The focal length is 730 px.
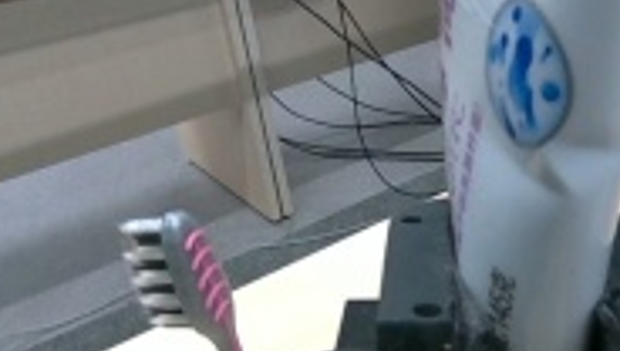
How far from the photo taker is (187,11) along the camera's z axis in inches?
61.43

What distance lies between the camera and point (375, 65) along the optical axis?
1898mm

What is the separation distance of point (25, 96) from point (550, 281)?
4.953 ft

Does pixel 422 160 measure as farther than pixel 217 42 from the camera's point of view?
Yes

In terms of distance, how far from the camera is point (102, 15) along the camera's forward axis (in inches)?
58.49

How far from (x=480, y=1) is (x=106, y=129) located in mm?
1559

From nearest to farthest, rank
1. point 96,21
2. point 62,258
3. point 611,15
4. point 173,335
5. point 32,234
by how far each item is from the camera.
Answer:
point 611,15, point 173,335, point 96,21, point 62,258, point 32,234

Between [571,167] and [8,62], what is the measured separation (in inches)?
58.83

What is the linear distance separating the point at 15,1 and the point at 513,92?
147.1 centimetres

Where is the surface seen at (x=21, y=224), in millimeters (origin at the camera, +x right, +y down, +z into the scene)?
(-741, 132, 2090)

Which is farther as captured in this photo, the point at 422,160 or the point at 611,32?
the point at 422,160

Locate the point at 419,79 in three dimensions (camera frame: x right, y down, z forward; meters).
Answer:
(0.290, -0.251, 1.911)

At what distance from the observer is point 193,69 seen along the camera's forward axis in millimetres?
1614

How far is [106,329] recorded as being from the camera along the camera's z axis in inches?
62.60

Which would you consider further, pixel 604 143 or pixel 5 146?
pixel 5 146

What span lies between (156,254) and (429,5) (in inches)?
68.59

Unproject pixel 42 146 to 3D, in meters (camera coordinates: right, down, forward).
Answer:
(-0.500, -0.052, 1.520)

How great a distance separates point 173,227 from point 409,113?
6.390 feet

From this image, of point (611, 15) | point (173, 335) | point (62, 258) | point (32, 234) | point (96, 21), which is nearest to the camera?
point (611, 15)

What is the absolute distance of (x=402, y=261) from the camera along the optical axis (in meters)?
0.089

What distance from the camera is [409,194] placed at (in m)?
1.831

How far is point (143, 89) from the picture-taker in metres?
1.576

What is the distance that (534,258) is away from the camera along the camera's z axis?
7.1 centimetres
